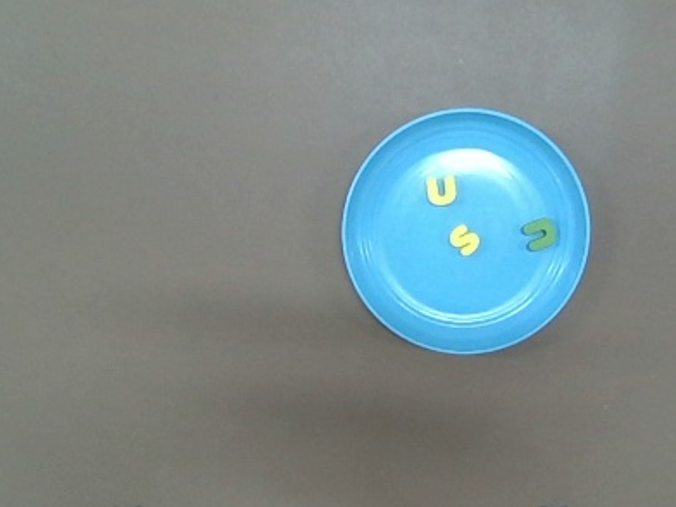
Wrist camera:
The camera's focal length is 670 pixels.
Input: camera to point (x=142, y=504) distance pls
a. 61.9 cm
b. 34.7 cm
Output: a
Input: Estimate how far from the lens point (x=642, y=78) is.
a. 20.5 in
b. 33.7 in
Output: a
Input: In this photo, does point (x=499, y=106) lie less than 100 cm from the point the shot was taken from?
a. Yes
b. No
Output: a
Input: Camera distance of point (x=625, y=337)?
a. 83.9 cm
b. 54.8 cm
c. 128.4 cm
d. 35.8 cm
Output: b
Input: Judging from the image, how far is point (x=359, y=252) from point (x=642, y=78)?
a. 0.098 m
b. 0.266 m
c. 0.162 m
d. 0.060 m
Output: b
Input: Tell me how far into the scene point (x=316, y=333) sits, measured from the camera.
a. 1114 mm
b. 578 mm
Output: b
